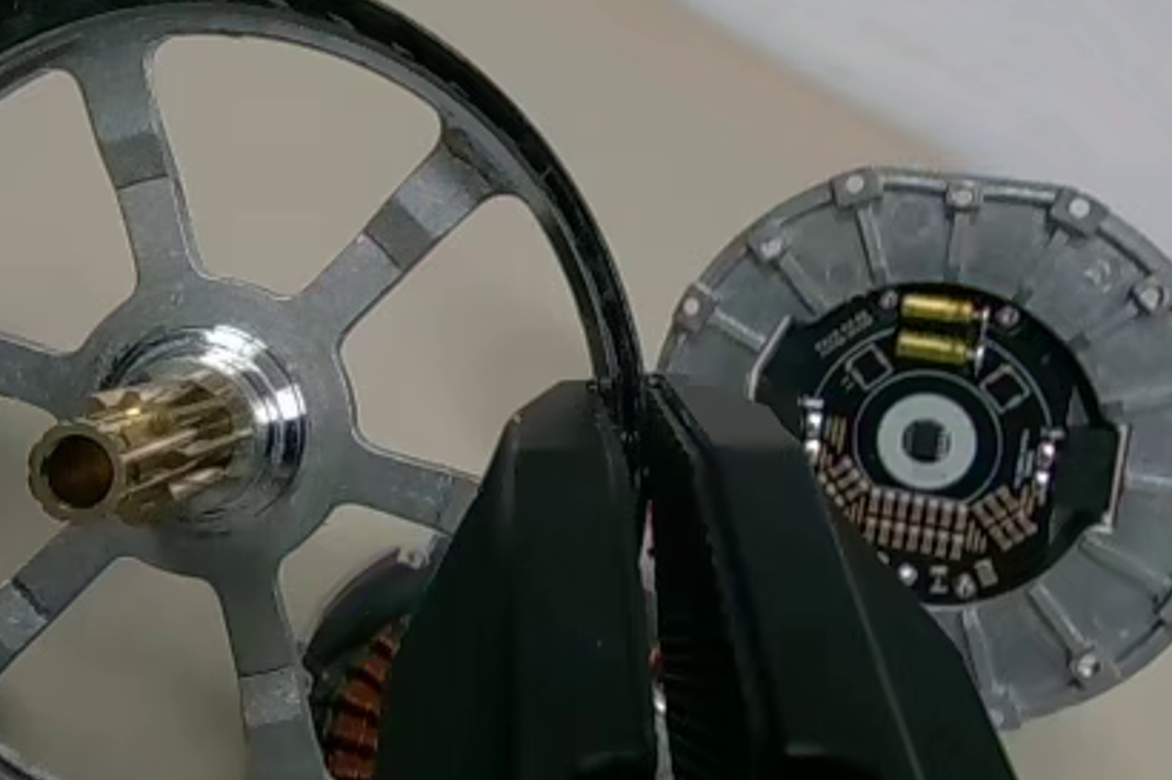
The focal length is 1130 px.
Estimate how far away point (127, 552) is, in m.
0.099
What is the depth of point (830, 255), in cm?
19.0
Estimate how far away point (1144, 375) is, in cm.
17.3
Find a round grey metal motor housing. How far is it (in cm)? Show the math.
Position in the image: (1004, 252)
Edges: (885, 507), (1155, 252)
Apparent size = sqrt((1155 - 885)^2 + (507 - 252)^2) = 371 px
Actual size ≈ 5.8 cm
Distance = focal length * actual size / apparent size = 1130 * 5.8 / 371 = 17.7 cm
